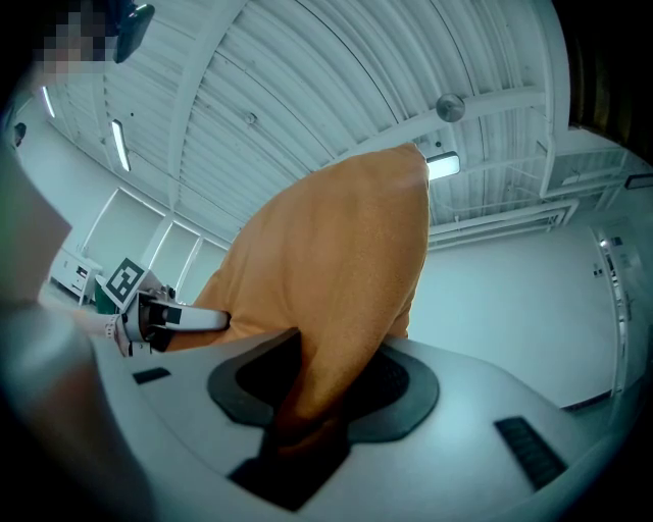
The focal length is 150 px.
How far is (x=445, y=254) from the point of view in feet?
5.94

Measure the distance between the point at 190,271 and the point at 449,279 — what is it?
497.8cm

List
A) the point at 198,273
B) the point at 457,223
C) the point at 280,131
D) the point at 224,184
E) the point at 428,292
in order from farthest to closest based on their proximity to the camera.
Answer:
the point at 198,273 > the point at 224,184 > the point at 428,292 > the point at 457,223 > the point at 280,131

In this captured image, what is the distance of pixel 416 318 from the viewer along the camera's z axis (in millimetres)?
1698

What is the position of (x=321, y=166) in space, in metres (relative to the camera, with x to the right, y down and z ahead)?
(-0.047, -0.983, 1.601)

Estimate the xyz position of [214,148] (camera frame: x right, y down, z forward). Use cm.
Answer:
(-140.2, -133.2, 146.0)

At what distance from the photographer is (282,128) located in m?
1.25

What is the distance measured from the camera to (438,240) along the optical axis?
1.67 m

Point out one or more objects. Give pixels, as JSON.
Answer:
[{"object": "pillow", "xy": [337, 276]}]

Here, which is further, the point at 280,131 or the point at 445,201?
the point at 445,201

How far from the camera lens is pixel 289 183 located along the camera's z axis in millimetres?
1897

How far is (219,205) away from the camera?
8.351 ft

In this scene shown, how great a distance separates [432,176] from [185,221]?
474.6 cm

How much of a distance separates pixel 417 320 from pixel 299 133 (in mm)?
2508

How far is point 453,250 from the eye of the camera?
174.7cm

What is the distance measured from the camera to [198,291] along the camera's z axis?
3.02m

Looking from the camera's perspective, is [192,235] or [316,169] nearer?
[316,169]

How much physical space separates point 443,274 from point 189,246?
5.08 m
